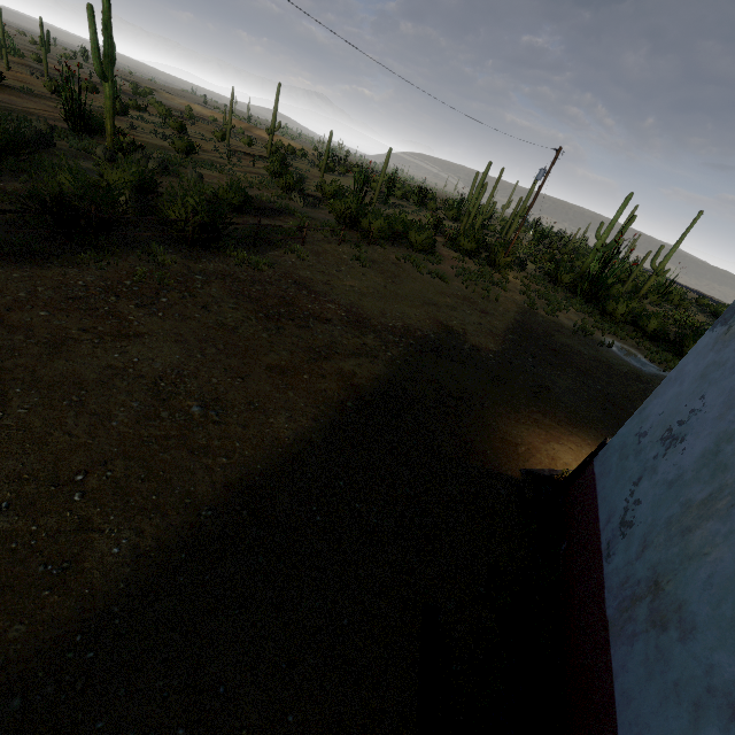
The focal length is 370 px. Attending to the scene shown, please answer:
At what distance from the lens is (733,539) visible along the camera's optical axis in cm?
275

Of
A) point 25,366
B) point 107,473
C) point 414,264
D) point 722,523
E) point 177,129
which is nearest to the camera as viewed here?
point 722,523

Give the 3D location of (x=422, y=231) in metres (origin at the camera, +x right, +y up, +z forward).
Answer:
(3.19, 7.96, 21.48)

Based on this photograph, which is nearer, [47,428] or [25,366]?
[47,428]

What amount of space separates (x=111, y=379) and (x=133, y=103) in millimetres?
73426

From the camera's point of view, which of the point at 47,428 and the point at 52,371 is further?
the point at 52,371

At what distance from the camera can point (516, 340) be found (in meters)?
13.7

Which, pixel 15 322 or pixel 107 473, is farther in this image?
pixel 15 322

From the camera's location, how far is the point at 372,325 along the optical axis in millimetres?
10203

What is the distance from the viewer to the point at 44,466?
397cm

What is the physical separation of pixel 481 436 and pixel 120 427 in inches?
233

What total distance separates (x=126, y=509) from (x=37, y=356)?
3.15 meters

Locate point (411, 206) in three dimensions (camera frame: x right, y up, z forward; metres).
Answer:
(6.86, 25.04, 57.03)

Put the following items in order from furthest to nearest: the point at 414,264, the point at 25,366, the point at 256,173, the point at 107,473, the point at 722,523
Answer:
1. the point at 256,173
2. the point at 414,264
3. the point at 25,366
4. the point at 107,473
5. the point at 722,523

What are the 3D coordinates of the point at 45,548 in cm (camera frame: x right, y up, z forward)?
(-295, -166, 337)

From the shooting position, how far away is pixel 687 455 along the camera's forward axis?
3.79m

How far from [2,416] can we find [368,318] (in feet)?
25.8

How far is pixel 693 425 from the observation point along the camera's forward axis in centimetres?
397

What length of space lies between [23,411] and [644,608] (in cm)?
684

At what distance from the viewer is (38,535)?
11.3ft

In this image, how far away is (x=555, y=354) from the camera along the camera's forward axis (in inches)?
549

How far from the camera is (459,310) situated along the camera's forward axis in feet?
48.7

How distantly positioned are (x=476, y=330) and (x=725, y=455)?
10084 millimetres
